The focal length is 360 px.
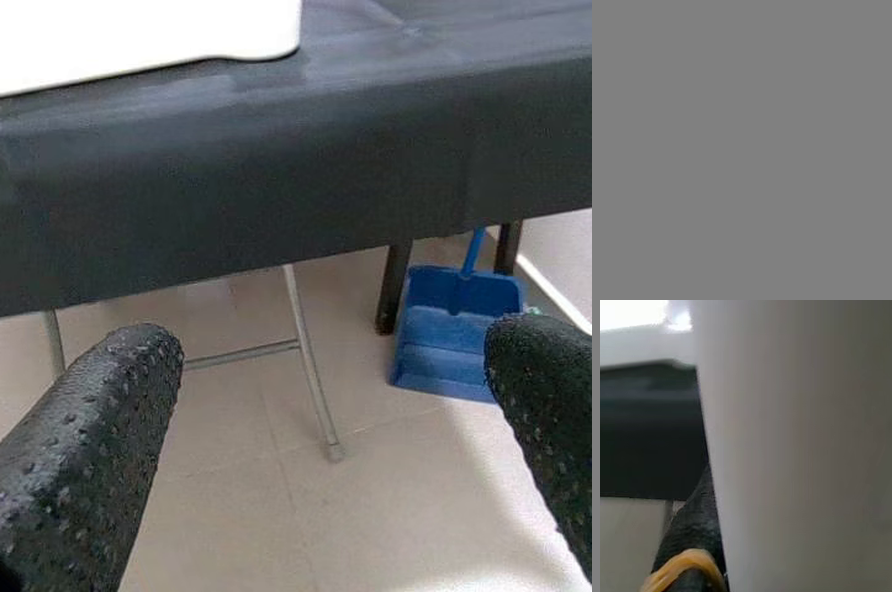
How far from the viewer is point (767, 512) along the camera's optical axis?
0.204 ft

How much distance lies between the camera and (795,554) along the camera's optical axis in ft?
0.21

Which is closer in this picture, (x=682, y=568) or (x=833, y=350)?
(x=833, y=350)

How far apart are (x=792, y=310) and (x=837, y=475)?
25 mm

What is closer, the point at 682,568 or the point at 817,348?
the point at 817,348

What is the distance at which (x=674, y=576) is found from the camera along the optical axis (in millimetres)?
68

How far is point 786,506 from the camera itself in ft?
0.20

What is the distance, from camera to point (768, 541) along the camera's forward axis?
6.5 centimetres

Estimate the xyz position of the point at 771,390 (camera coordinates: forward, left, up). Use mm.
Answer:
(52, -4, 8)

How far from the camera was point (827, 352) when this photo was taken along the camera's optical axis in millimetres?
47

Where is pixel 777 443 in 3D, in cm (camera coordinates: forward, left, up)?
(5.5, -0.5, 0.0)

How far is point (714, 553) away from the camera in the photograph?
2.78 inches

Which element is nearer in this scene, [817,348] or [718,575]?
[817,348]

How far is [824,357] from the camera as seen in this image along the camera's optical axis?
0.155 ft

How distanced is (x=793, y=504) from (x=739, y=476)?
0.01 metres

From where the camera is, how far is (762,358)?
51 mm

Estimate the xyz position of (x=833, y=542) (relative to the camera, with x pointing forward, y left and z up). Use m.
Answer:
(0.060, -0.015, -0.016)

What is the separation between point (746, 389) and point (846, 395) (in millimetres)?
15
